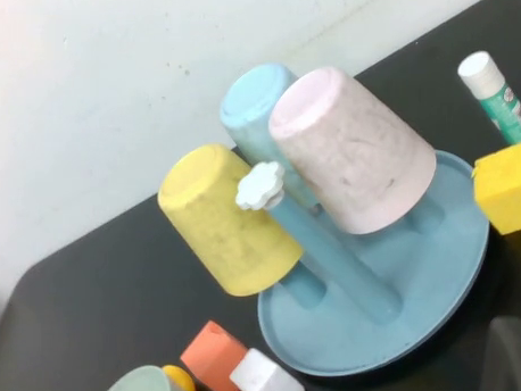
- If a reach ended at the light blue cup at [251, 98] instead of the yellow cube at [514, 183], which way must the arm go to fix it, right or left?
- Right
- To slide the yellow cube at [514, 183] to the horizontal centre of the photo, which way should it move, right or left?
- Left
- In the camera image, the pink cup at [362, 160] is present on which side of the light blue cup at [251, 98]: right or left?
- Right
